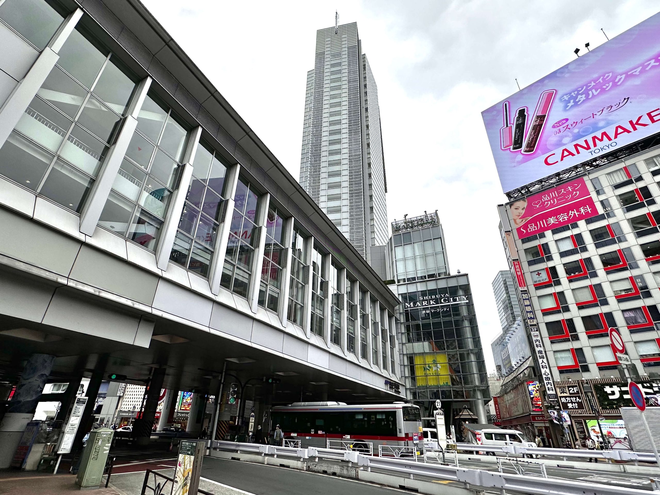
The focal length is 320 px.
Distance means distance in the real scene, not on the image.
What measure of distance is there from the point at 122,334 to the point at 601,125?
58.5 m

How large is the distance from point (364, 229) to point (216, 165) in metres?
56.8

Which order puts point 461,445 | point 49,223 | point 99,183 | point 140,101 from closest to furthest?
point 49,223 → point 99,183 → point 140,101 → point 461,445

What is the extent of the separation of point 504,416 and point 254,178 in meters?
77.6

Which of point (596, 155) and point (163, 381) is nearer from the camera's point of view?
point (163, 381)

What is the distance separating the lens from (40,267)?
9164 mm

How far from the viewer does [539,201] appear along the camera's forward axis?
46906 mm

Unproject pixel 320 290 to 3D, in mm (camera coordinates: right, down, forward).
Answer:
(-833, 3580, 26859)

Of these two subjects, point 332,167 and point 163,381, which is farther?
point 332,167

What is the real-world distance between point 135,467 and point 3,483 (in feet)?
17.3

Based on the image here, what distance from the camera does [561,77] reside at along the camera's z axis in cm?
4850

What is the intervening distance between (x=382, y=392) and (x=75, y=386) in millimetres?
28179

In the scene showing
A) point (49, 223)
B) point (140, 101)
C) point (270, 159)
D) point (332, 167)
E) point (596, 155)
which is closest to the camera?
point (49, 223)

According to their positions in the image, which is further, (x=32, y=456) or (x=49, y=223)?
(x=32, y=456)

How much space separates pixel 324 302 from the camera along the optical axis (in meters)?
26.9

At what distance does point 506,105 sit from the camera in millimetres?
52562

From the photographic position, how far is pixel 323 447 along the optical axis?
22.7m

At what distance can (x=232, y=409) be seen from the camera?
31.7 metres

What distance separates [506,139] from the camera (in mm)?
52031

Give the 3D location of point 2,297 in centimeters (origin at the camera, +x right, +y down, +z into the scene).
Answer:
(-911, 138, 891)

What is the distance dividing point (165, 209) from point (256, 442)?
20390 millimetres

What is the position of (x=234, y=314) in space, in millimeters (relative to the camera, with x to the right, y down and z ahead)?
(-4789, 3389, 16094)

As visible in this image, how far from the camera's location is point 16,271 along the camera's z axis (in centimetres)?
889
